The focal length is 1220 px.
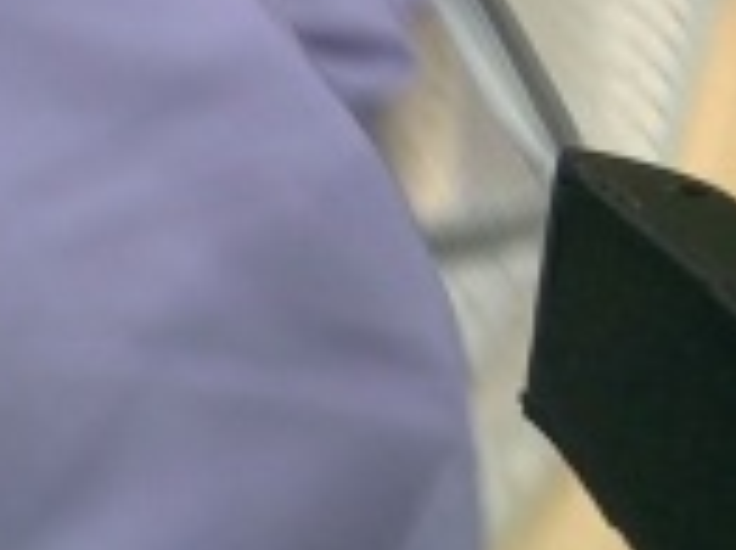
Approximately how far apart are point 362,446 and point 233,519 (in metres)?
0.021

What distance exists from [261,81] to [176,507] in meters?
0.065

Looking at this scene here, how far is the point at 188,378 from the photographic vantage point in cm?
17.0

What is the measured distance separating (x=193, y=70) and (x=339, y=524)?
6.9cm

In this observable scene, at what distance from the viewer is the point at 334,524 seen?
17.1 cm

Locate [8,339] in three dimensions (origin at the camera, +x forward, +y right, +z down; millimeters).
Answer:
(164, -49, 9)

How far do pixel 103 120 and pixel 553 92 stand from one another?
3.53 inches

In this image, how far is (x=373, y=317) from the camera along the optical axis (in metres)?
0.180

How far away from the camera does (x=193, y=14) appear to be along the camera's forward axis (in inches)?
7.33

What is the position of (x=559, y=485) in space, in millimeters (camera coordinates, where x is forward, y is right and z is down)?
(198, 26, 31)

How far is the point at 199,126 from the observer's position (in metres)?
0.183

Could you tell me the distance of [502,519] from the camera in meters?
0.192

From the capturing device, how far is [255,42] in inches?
7.37

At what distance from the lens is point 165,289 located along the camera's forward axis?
0.174m

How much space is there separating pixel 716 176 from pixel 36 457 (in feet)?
0.443

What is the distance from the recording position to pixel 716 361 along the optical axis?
3.31 inches

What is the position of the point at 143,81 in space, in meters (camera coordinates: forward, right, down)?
(0.183, -0.034, -0.029)
